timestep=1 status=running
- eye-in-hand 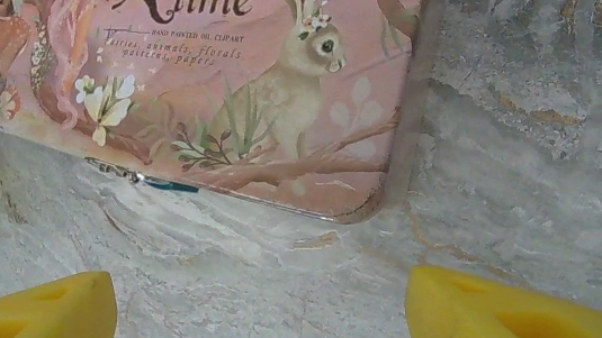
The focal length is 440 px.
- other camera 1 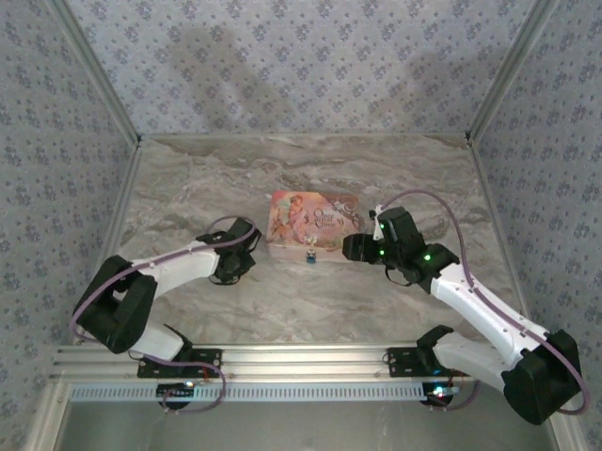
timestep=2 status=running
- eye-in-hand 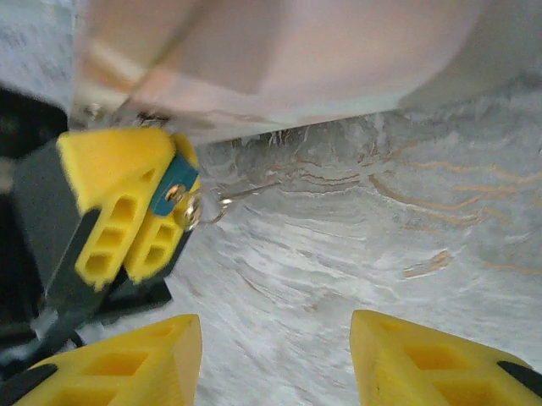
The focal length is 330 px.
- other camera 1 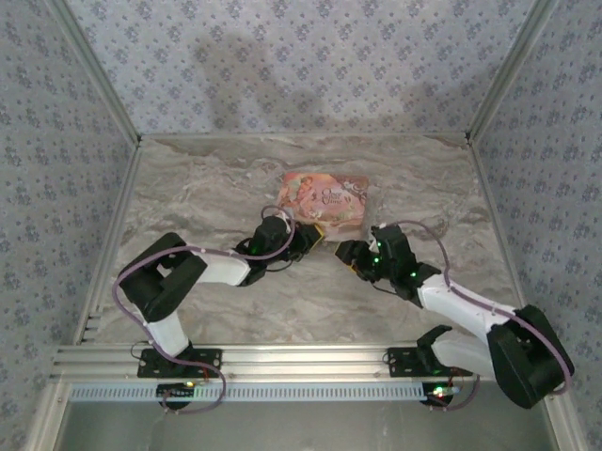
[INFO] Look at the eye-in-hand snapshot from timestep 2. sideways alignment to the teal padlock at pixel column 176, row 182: 37 millimetres to the left
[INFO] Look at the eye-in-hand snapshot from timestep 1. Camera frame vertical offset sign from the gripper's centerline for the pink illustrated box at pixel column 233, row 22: up
